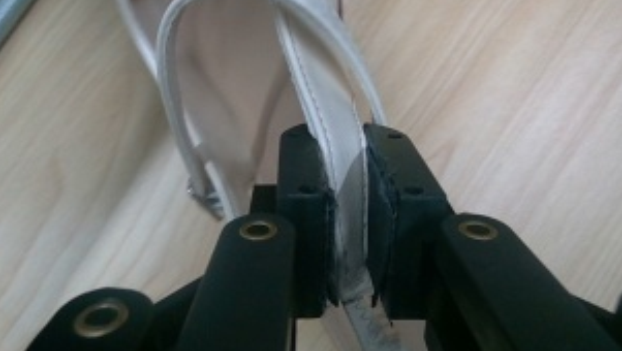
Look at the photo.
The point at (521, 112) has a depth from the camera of 18 cm.
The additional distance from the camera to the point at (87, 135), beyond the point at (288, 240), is 11 cm.
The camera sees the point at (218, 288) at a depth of 6 cm.
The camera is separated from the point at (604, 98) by 18 cm.
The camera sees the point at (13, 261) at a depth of 18 cm.
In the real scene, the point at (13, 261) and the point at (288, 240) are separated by 16 cm, point to point.
